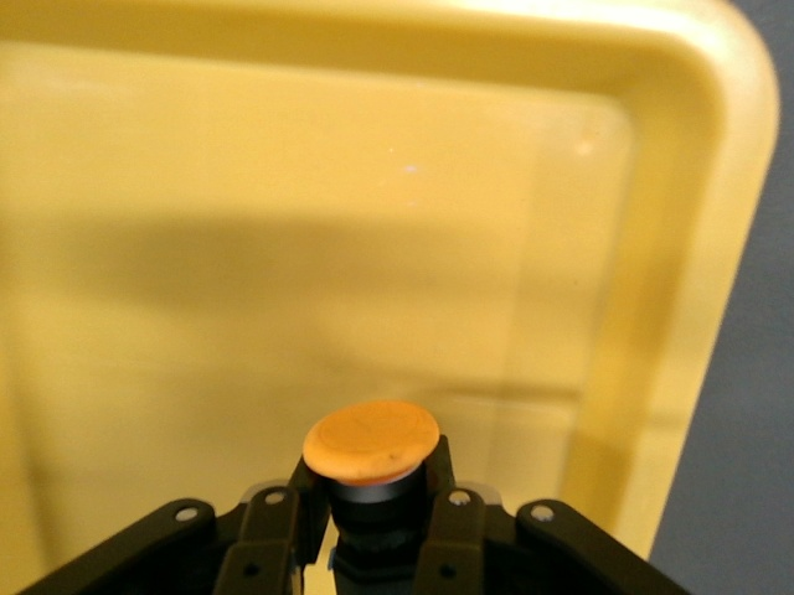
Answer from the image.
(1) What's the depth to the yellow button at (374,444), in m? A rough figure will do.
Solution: 0.13
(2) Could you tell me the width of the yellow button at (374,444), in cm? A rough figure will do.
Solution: 4
